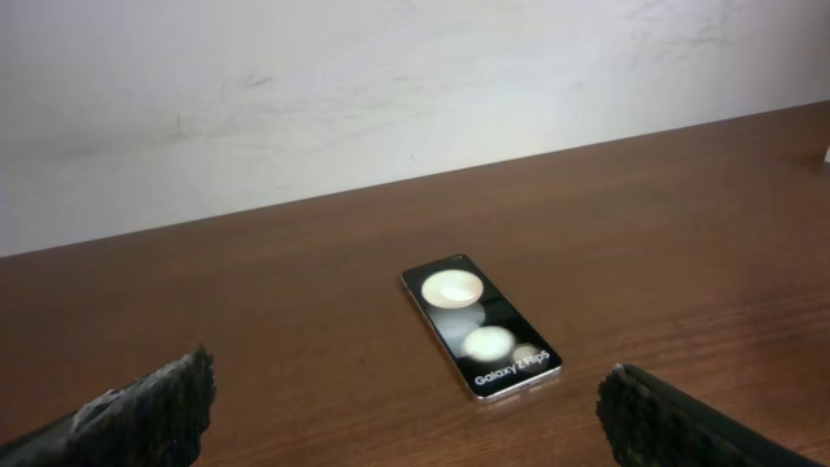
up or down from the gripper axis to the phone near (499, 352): Down.
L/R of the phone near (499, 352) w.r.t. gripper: Right.
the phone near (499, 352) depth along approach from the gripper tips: 17.5 cm.
